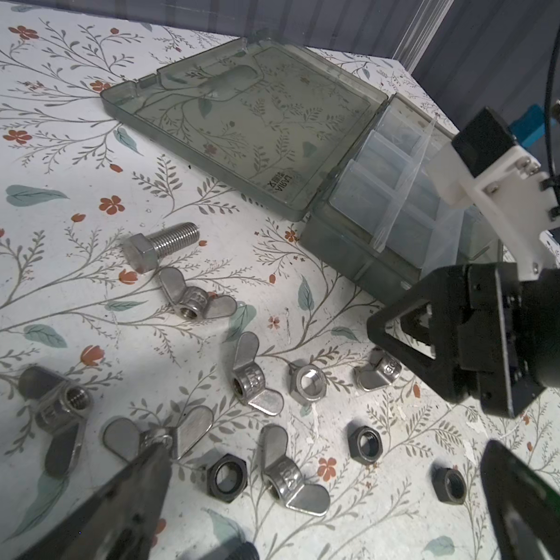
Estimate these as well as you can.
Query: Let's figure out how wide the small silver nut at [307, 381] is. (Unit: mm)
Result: 26 millimetres
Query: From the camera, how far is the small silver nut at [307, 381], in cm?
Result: 22.6 centimetres
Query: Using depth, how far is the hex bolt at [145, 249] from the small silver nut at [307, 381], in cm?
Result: 13.8 centimetres
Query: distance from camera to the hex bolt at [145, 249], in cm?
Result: 20.7 centimetres
